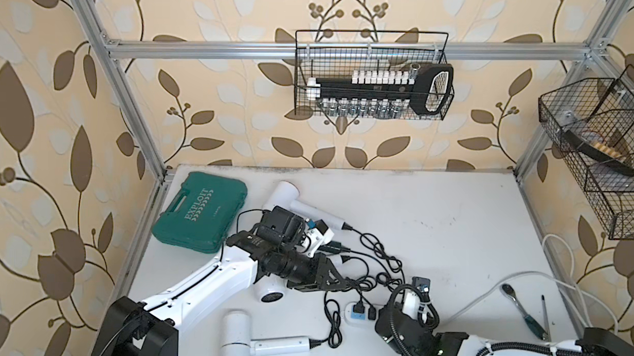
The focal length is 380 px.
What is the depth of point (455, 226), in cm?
111.0
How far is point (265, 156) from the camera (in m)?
1.228
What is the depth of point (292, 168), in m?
1.247
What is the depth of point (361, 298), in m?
0.865
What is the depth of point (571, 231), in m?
1.035
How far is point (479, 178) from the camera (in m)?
1.224
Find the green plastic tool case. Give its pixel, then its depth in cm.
(199, 213), 105.6 cm
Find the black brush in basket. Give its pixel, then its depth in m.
(607, 154), 0.762 m
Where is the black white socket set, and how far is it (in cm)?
(429, 90), 85.7 cm
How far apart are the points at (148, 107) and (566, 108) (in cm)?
109.2
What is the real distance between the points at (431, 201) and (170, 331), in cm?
89.0
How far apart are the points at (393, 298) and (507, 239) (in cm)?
55.8
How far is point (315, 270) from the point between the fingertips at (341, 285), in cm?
10.8
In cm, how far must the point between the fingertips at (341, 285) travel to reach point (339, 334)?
15.5
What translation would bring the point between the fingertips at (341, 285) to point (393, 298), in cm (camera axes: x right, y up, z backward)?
8.2, 0.3, 13.4
